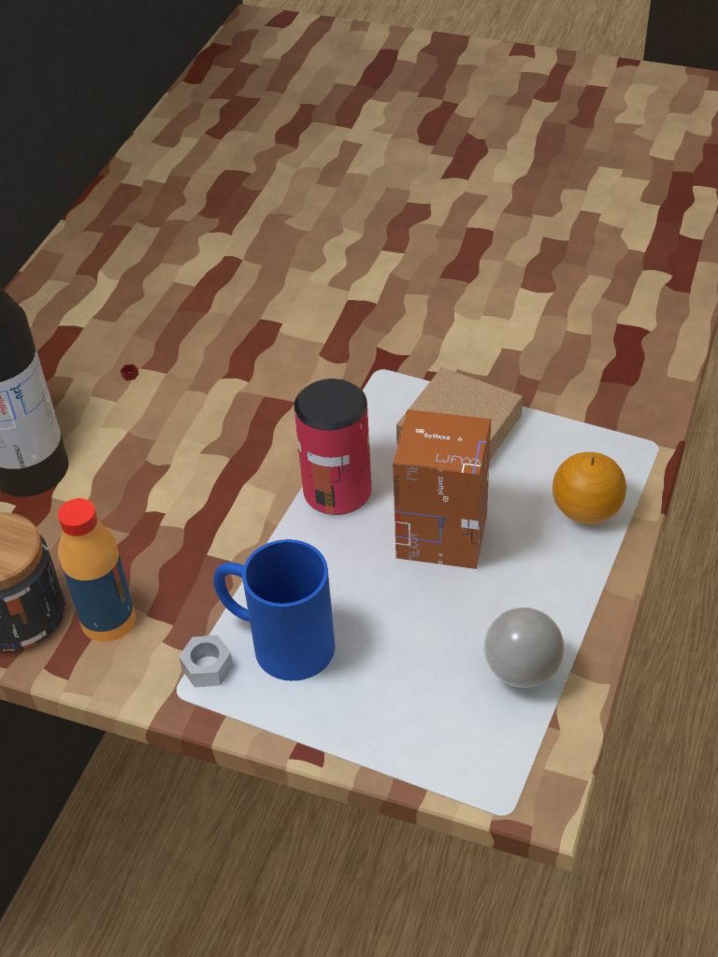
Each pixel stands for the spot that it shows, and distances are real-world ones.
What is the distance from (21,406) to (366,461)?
31.9 centimetres

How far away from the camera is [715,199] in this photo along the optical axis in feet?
5.199

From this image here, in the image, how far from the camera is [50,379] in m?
1.419

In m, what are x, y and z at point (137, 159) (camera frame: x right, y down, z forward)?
(-0.279, -0.404, 1.693)

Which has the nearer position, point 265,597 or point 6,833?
point 265,597

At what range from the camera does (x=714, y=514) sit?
2335 mm

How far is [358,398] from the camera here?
3.942 feet

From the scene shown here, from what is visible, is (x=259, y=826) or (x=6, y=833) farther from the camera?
(x=259, y=826)

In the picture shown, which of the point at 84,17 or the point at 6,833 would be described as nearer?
the point at 84,17

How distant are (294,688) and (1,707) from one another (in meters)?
0.741

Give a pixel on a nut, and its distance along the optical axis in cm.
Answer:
(205,649), 115.9 cm

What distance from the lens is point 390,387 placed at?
4.551ft

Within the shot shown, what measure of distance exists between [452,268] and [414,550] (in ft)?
1.413

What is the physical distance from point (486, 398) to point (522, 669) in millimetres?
336

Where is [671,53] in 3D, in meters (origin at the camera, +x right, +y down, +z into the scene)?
(0.759, -1.031, 3.250)

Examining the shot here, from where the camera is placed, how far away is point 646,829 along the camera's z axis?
193.5 cm

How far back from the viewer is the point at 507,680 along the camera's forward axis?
1104 millimetres

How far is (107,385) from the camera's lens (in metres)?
1.409
